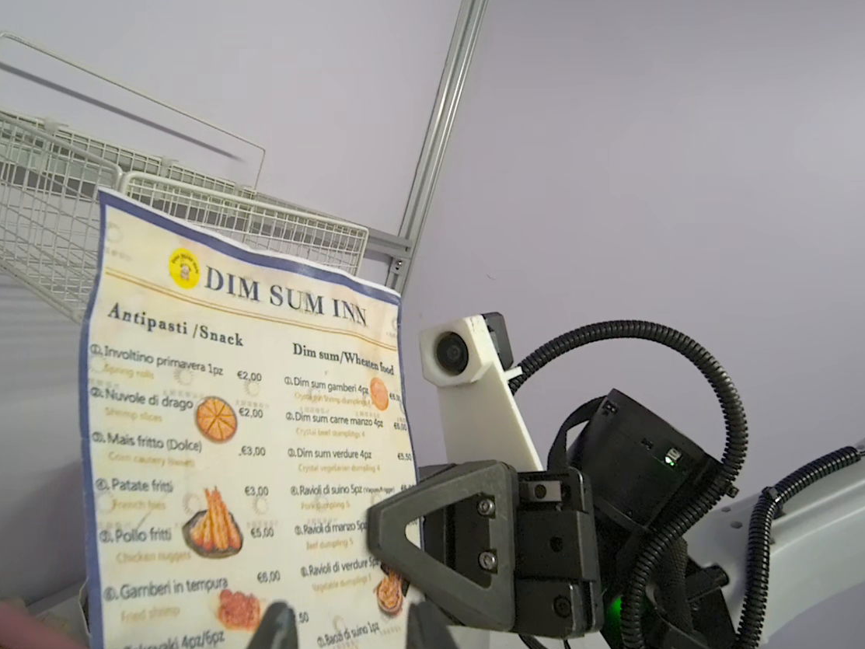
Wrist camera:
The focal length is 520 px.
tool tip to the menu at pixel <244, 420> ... 8.9 centimeters
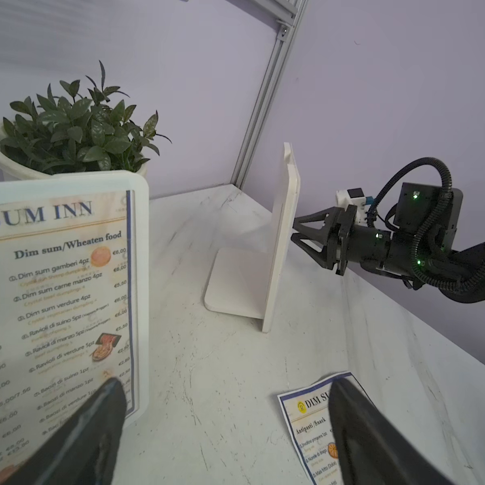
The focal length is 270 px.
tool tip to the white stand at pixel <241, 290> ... 35.5 centimeters
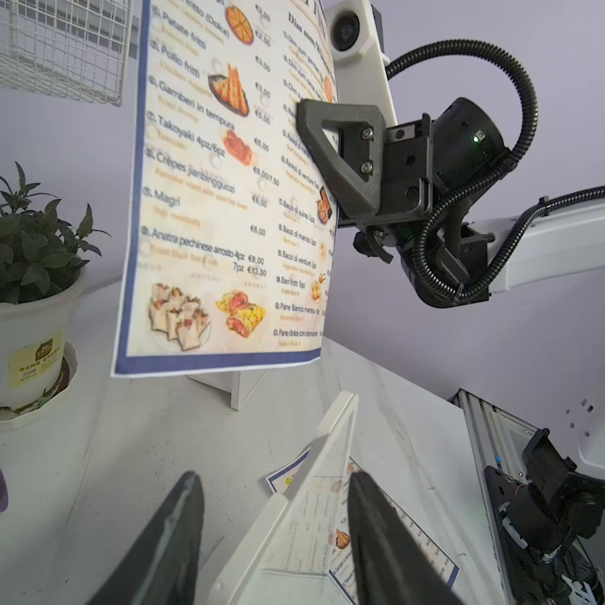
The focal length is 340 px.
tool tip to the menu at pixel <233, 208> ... 9.9 centimeters
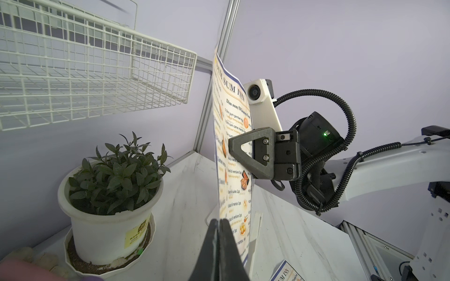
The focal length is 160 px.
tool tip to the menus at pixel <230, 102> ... 13.0 centimeters
